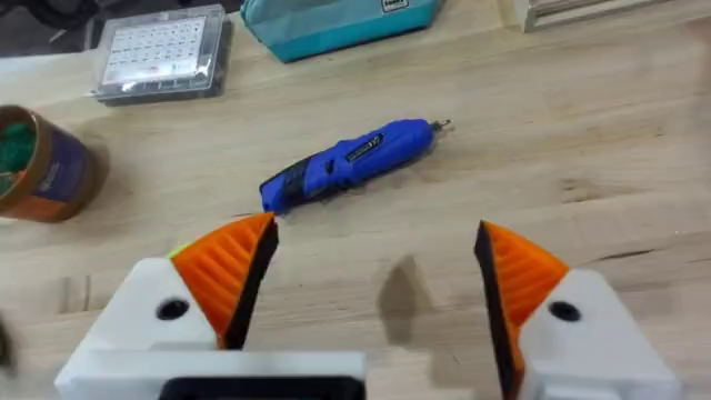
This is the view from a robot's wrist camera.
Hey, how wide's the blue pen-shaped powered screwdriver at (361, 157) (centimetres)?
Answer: 4.9cm
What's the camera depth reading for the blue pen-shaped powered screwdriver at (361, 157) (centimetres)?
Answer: 43.3cm
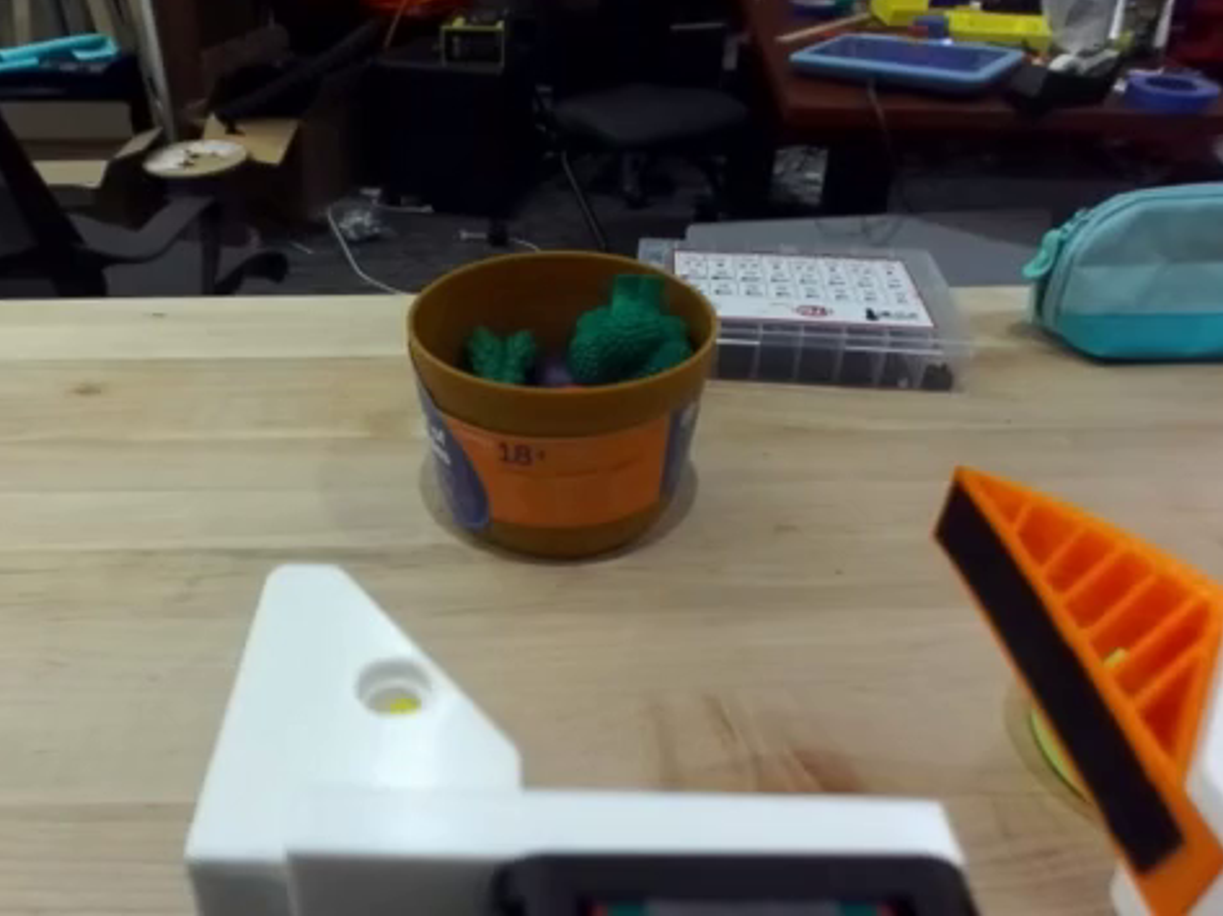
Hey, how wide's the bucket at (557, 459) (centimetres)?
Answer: 11.8cm
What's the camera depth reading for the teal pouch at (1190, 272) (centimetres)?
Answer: 56.3cm
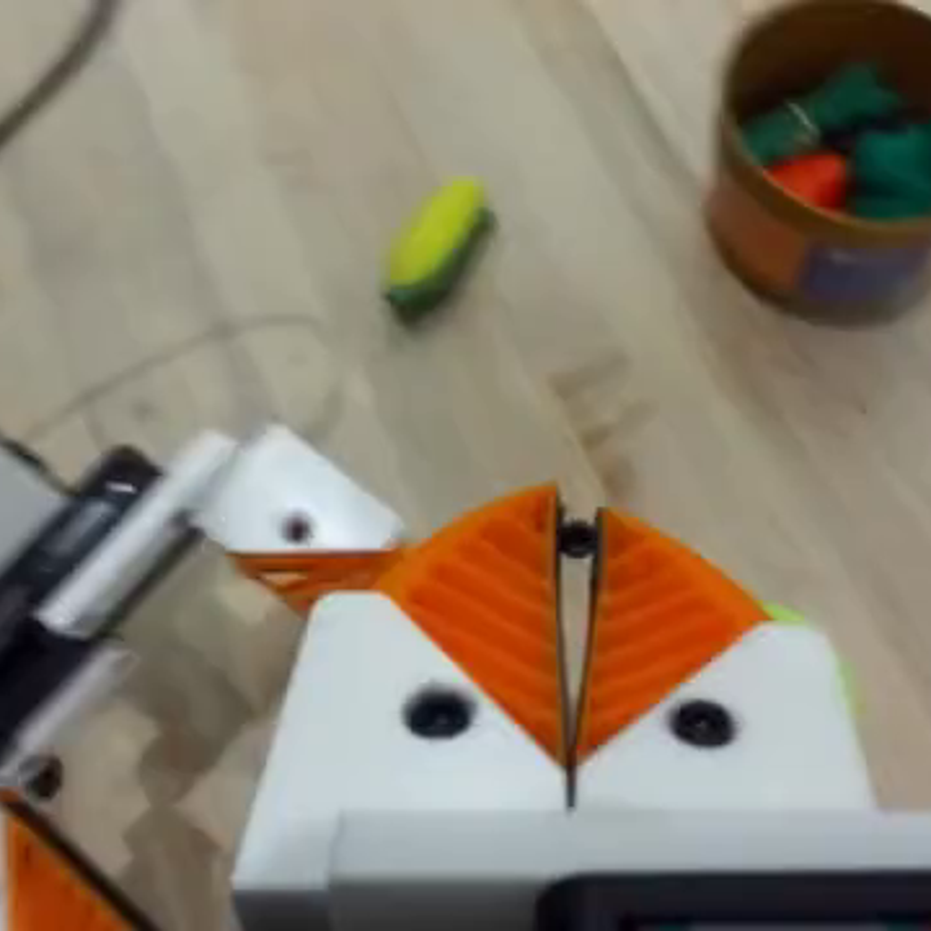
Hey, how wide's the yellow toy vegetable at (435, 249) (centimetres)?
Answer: 3.5cm
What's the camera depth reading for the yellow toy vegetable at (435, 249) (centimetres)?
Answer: 49.9cm
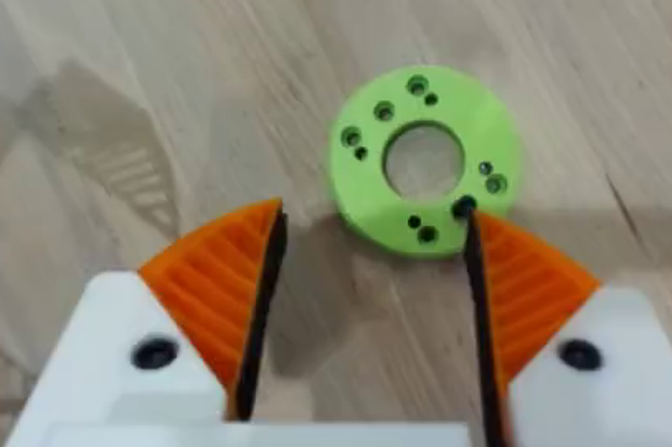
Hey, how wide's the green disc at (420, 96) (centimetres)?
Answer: 8.6cm
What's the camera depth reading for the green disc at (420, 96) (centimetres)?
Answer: 27.6cm
